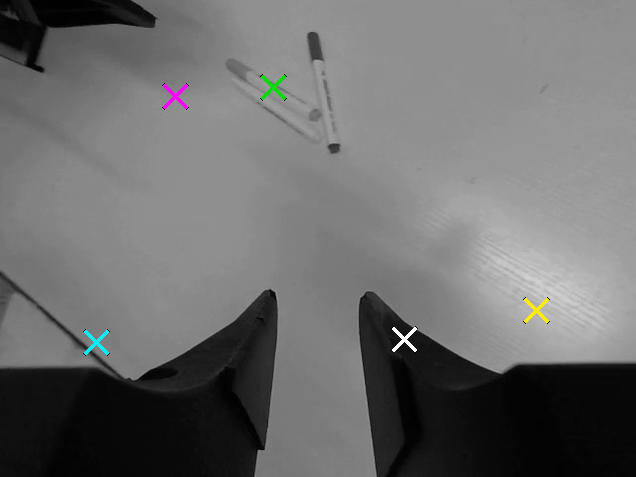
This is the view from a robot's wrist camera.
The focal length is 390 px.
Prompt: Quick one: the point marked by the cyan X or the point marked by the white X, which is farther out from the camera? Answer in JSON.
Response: {"answer": "point marked by the cyan X"}

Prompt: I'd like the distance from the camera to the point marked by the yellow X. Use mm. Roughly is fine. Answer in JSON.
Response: {"answer_mm": 330}

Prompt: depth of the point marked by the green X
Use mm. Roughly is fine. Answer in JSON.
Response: {"answer_mm": 399}

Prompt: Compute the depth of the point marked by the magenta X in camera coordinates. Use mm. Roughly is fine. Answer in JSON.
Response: {"answer_mm": 444}

